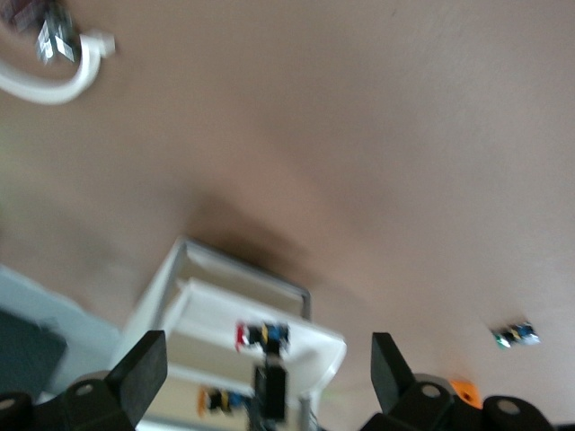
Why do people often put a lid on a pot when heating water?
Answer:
A lid traps heat and steam, so the water boils faster.
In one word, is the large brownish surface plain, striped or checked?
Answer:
Plain
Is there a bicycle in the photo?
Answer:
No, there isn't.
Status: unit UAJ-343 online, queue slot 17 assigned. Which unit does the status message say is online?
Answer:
UAJ-343
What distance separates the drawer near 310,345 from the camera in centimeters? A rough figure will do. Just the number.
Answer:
58
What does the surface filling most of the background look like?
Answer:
It is a plain, brownish-beige surface.
